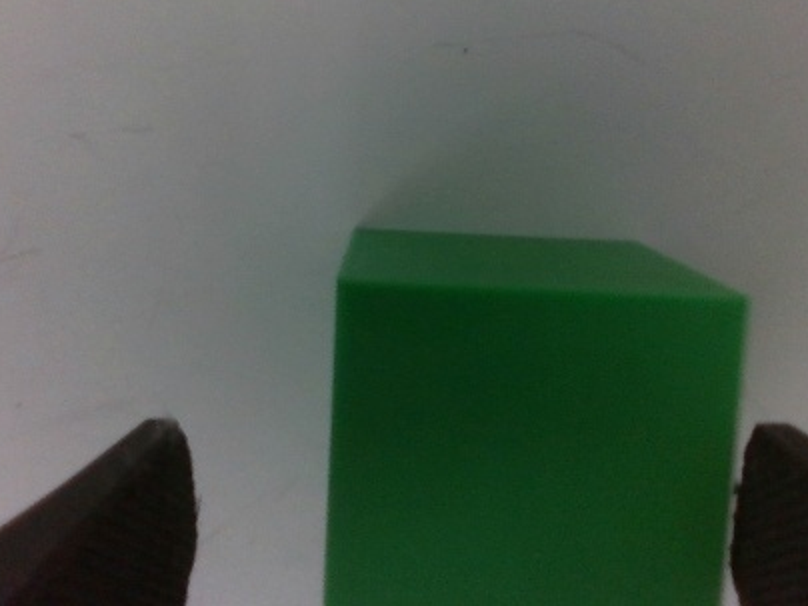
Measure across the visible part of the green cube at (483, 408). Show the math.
True size ≈ 5.4 cm
Edges: (333, 403), (739, 417)
Size in the image = √((739 − 333)² + (417 − 403)²) = 406 px
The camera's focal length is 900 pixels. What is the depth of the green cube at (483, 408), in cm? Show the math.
Distance = focal length × true size ÷ size in the image = 900 × 5.4 ÷ 406 = 12.0 cm
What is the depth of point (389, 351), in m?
0.112
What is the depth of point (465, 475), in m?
0.114
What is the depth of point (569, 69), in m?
0.157
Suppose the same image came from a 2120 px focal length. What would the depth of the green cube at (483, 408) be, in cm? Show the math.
Distance = focal length × true size ÷ size in the image = 2120 × 5.4 ÷ 406 = 28.2 cm
